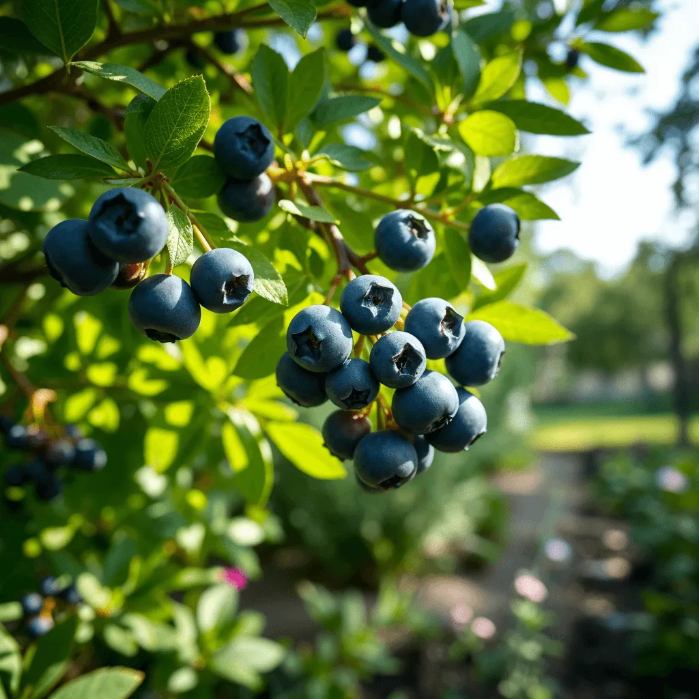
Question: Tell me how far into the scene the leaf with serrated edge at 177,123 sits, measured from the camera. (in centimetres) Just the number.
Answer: 16.0

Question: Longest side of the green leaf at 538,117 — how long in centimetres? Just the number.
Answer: 2.9

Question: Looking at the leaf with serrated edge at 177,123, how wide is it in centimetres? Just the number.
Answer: 1.1

